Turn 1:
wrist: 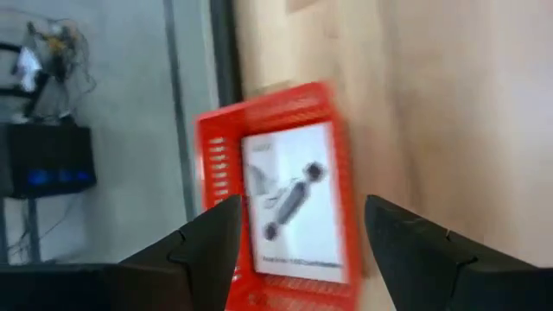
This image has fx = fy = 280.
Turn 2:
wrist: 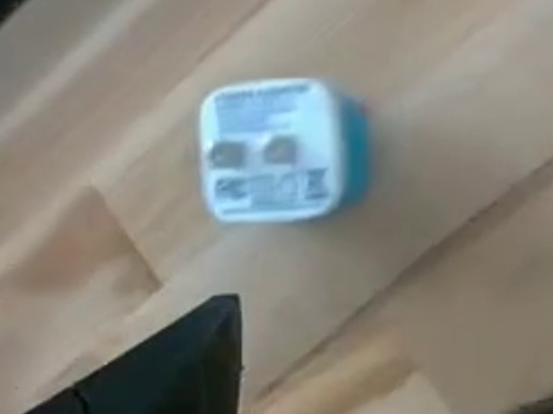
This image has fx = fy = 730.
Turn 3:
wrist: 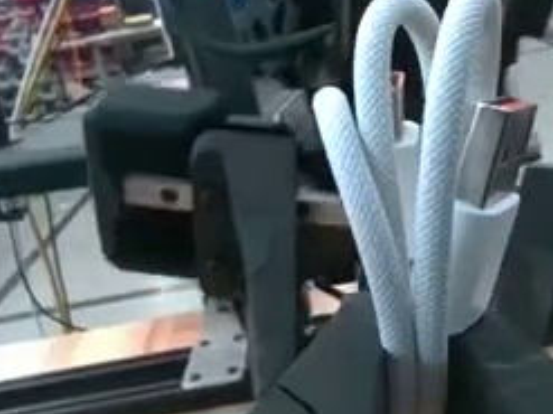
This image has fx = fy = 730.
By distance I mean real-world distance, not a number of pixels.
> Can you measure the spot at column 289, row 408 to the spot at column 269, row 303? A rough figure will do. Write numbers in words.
Ten centimetres.
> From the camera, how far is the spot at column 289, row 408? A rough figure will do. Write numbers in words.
Seven centimetres.
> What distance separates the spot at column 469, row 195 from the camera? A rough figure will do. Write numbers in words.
Nine centimetres.
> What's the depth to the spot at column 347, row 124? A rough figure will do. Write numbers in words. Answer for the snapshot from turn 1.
Twenty-four centimetres.
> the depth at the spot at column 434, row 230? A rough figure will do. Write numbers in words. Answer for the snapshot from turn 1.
Seven centimetres.
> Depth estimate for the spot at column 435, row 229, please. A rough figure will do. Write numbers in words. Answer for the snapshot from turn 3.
Nine centimetres.
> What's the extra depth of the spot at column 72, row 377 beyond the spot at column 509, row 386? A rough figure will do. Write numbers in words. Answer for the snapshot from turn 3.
Fifty-five centimetres.
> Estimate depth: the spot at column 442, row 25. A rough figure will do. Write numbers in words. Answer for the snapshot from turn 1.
Twenty centimetres.
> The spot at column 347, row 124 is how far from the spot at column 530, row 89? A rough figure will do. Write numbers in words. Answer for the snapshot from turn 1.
Twelve centimetres.
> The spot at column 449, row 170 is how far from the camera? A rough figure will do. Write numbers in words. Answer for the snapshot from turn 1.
Twenty centimetres.
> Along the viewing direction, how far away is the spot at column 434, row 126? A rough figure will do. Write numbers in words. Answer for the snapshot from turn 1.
Twenty centimetres.
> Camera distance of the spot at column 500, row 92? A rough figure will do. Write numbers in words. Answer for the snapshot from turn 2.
Twenty-one centimetres.
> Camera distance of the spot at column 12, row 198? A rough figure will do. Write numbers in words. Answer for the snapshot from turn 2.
Twenty-seven centimetres.
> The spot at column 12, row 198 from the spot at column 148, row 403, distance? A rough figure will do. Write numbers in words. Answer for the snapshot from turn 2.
Twenty-two centimetres.
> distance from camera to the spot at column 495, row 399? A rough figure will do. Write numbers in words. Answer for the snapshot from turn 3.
Seven centimetres.
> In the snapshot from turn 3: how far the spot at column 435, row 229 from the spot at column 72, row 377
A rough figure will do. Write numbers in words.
Fifty-eight centimetres.
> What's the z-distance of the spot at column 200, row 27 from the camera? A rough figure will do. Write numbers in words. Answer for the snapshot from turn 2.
Twenty-five centimetres.
